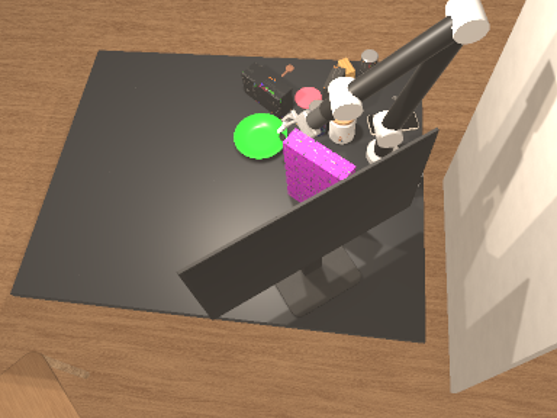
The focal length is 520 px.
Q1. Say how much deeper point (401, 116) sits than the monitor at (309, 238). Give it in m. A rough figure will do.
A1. 0.2

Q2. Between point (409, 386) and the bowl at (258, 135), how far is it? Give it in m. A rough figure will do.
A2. 1.2

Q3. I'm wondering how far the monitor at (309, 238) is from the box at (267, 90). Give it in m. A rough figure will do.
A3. 0.6

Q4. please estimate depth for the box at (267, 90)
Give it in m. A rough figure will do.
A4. 1.6

